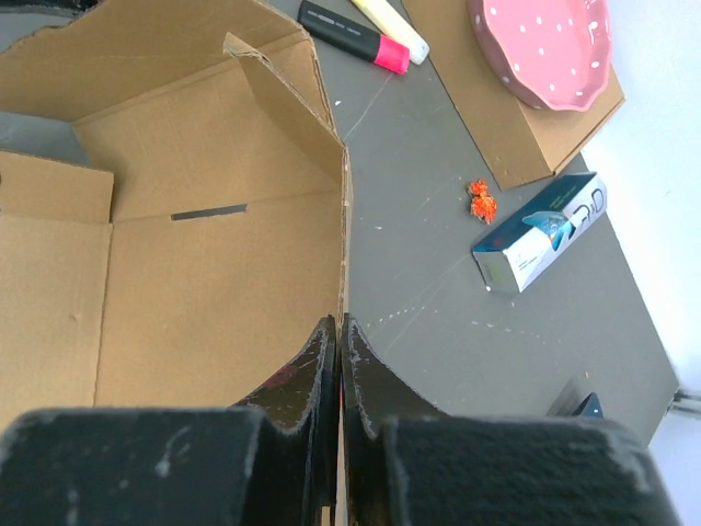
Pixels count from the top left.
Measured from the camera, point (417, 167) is 409 millimetres away.
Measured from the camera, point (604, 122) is 466 millimetres away.
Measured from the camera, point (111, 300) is 255 millimetres away.
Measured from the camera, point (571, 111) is 434 millimetres away.
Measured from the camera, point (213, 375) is 212 millimetres away.
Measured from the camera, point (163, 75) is 209 millimetres away.
